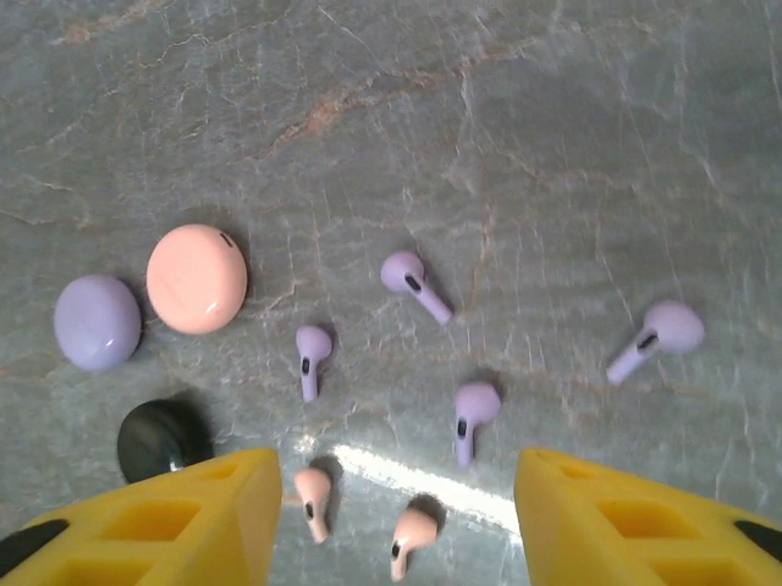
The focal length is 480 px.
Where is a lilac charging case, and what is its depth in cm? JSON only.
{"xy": [95, 310], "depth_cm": 23.2}
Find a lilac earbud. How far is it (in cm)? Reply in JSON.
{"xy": [403, 267], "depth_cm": 17.6}
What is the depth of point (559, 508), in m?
0.070
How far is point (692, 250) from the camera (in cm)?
15.1
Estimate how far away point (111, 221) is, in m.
0.253
